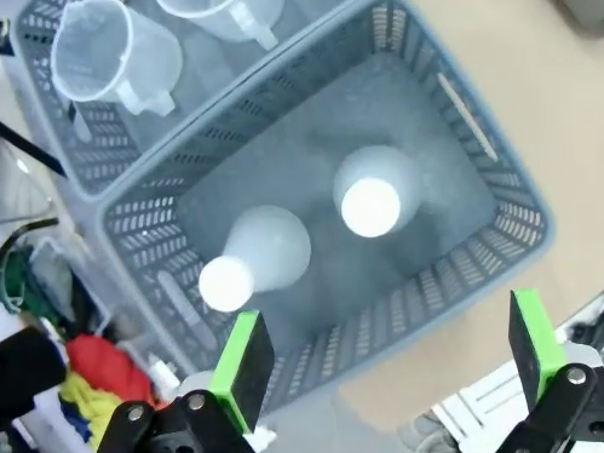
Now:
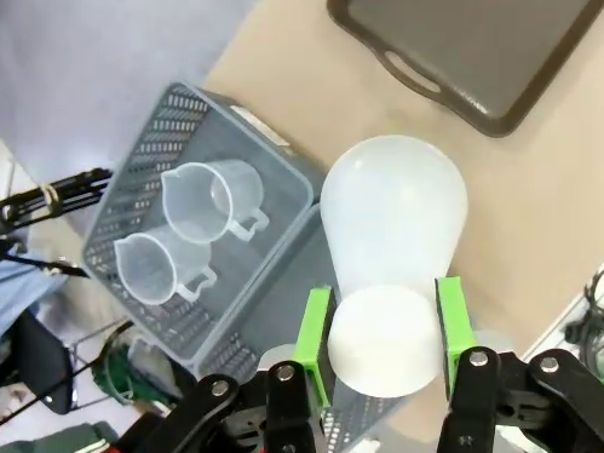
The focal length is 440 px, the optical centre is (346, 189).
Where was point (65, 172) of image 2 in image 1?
hidden
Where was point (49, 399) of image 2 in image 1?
out of view
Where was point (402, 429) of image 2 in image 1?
[355, 405]
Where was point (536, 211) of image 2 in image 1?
out of view
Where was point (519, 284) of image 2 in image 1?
[570, 231]
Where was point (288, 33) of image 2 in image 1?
out of view
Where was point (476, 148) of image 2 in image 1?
[560, 44]
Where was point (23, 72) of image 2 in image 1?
out of view
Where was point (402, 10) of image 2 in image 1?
out of view
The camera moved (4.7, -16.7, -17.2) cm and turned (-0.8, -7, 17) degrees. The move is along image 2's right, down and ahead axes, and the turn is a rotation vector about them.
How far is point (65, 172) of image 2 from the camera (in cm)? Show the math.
Same point in image 1: hidden, so can't triangulate
Depth ≈ 175.4 cm
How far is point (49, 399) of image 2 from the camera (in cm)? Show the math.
Same point in image 1: out of view, so can't triangulate
Depth ≈ 140.4 cm
